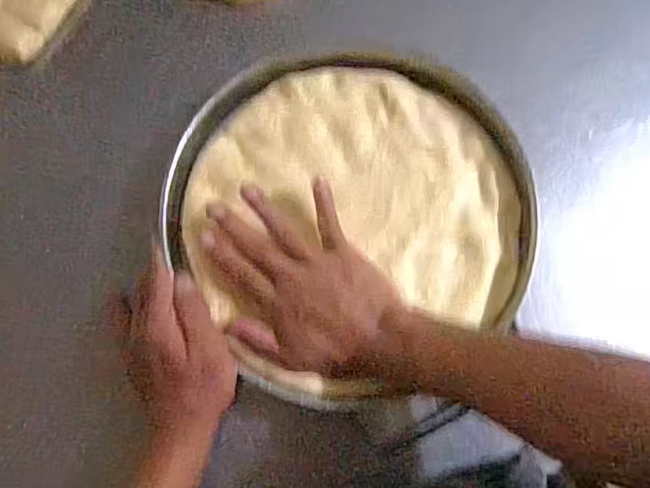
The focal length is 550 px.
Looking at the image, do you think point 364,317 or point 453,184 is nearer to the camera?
point 364,317

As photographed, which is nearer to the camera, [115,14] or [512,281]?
[512,281]

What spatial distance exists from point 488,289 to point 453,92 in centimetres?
18.4

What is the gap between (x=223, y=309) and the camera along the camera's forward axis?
0.464 m

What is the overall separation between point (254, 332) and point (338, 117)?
8.46 inches

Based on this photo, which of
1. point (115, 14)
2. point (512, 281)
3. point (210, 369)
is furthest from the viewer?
point (115, 14)

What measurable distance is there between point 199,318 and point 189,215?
10.3 centimetres

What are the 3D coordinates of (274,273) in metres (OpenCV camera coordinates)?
(-0.041, 0.024, 0.453)

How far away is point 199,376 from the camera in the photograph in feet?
1.364

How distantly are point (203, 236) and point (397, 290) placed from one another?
17.1 cm

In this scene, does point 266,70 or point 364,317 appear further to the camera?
point 266,70

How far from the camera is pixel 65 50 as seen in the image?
1.806 feet

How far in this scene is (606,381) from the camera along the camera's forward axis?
0.332m

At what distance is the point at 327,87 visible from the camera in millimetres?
522

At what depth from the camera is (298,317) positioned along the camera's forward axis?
0.443 metres

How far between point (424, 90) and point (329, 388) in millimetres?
285

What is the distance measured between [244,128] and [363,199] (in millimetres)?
128

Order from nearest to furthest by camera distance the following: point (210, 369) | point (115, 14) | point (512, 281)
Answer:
point (210, 369) → point (512, 281) → point (115, 14)

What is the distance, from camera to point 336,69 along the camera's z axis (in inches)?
20.65

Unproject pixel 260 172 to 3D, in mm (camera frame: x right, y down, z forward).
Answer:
(-59, -65, 502)

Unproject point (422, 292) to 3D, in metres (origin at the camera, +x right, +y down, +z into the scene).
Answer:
(0.084, 0.042, 0.477)

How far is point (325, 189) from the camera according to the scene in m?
0.467

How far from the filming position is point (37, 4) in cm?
54.6
